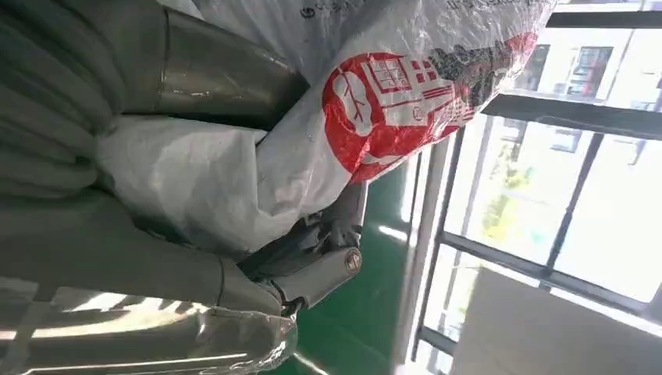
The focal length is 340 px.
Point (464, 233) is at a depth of 1.91 m.
